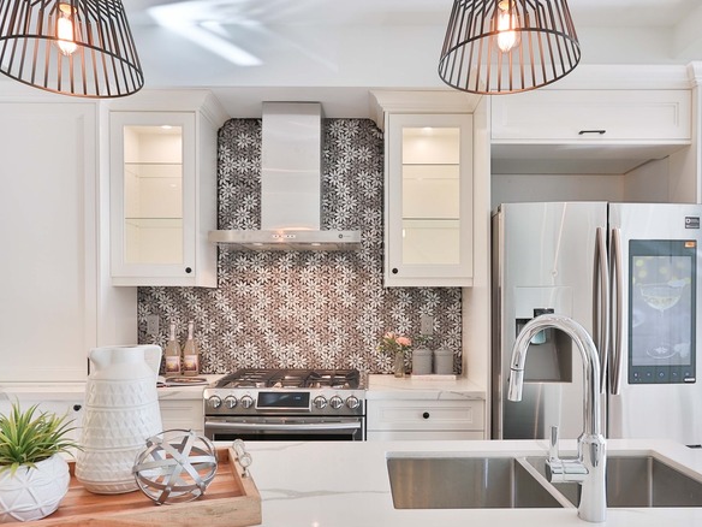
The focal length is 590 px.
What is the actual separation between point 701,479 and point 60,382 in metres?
2.65

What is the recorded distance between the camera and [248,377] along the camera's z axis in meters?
3.06

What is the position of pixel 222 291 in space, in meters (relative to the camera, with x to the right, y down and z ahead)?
(-0.74, 0.16, 3.37)

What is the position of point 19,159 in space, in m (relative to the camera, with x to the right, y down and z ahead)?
(-1.62, -0.51, 2.83)

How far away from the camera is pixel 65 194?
285 cm

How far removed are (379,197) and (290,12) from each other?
3.65 ft

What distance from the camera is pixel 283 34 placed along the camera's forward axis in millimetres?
2898

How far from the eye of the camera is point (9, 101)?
282 centimetres

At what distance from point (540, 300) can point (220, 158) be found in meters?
1.93

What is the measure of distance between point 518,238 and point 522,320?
0.36 metres

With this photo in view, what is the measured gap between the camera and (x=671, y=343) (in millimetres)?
2572

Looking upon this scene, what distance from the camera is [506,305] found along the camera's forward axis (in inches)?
102

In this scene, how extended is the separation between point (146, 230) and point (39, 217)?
1.65 feet

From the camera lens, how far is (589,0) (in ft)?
8.80

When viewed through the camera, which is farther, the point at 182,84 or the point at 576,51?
the point at 182,84

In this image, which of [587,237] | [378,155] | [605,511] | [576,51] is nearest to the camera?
[605,511]

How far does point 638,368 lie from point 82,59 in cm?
241

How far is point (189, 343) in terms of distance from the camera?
324 centimetres

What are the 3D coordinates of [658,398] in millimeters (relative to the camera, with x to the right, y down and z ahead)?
(1322, 583, 2569)

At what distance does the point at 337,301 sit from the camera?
338 centimetres

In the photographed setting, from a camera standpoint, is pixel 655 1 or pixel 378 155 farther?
pixel 378 155

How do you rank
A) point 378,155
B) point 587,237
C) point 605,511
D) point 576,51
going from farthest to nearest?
point 378,155
point 587,237
point 576,51
point 605,511

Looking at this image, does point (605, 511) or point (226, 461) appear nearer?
point (605, 511)
